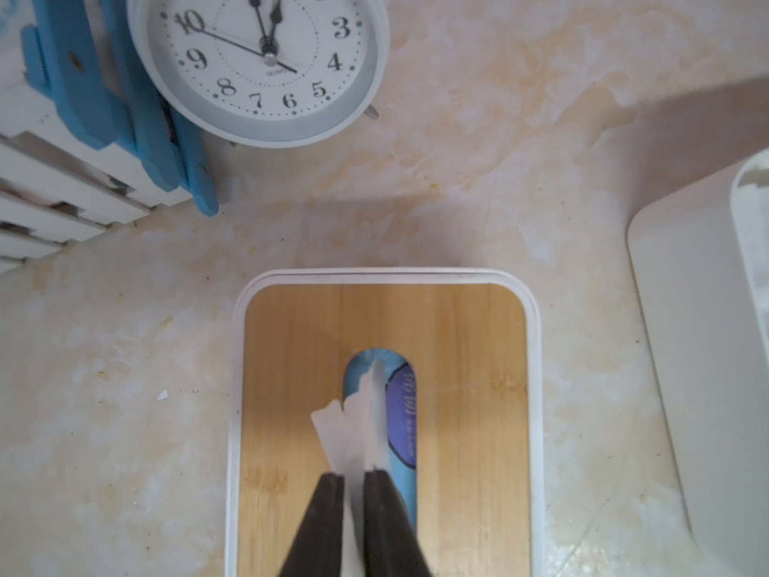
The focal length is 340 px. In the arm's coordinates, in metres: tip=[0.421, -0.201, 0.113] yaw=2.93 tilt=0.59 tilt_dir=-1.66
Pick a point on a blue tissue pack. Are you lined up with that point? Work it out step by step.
Blue tissue pack: at (403, 414)
Spot straight below the gripper: (352, 480)
Gap right in the image ~ 0.018 m
Gap up in the image ~ 0.013 m
Image right, in the arm's axes = (cos(yaw), sin(yaw)) = (cos(2.93), sin(2.93)) = (-0.978, 0.210)
Image up, in the arm's axes = (-sin(yaw), cos(yaw)) = (-0.210, -0.978)
Move = gap right * image right + gap up * image up = 0.018 * (-0.978, 0.210) + 0.013 * (-0.210, -0.978) = (-0.020, -0.009) m
New position = tip + move = (0.421, -0.201) + (-0.020, -0.009) = (0.401, -0.210) m
Distance to move = sqrt((-0.020)**2 + (-0.009)**2) = 0.022 m
Lined up (within 0.02 m)? 0.022 >= 0.02, so no
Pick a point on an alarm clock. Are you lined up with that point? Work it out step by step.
Alarm clock: at (263, 59)
Spot straight below the gripper: (352, 480)
Gap right in the image ~ -0.041 m
Gap up in the image ~ 0.156 m
Image right, in the arm's axes = (cos(yaw), sin(yaw)) = (cos(2.93), sin(2.93)) = (-0.978, 0.210)
Image up, in the arm's axes = (-sin(yaw), cos(yaw)) = (-0.210, -0.978)
Move = gap right * image right + gap up * image up = -0.041 * (-0.978, 0.210) + 0.156 * (-0.210, -0.978) = (0.007, -0.161) m
New position = tip + move = (0.421, -0.201) + (0.007, -0.161) = (0.428, -0.362) m
Distance to move = sqrt(0.007**2 + (-0.161)**2) = 0.161 m
Lined up (within 0.02 m)? 0.161 >= 0.02, so no
